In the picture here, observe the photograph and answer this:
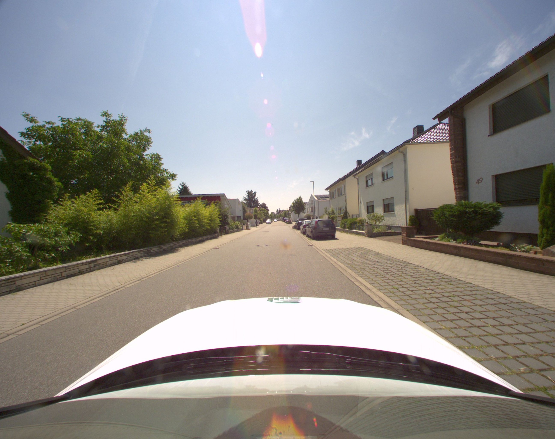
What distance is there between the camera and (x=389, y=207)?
17.9 m

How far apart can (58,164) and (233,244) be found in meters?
11.9

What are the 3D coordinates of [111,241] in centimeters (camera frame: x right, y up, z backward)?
(-871, -119, -1063)

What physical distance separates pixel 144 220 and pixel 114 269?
403 cm

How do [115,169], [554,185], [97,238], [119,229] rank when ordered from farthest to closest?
[115,169]
[119,229]
[97,238]
[554,185]

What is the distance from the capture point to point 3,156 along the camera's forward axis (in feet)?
27.4

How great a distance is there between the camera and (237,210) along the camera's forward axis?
2053 inches

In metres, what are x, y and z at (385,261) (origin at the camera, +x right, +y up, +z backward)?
(3.52, -1.45, -7.04)

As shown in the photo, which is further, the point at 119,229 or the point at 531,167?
the point at 119,229

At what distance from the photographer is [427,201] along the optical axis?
14.6 metres

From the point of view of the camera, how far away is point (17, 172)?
871cm

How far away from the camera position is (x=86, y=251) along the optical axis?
366 inches

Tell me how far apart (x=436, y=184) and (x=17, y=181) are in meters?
22.8

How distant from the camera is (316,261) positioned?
25.4 feet

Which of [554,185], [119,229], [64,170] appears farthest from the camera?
[64,170]

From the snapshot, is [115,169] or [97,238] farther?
[115,169]

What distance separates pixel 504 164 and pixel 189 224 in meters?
17.2

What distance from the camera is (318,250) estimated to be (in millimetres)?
10392

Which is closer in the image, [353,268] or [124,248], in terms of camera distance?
[353,268]

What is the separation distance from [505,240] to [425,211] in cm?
543

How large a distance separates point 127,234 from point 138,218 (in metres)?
0.95

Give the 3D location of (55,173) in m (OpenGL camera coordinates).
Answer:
(-10.91, 2.16, -10.03)

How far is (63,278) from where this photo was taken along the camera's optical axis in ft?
20.1
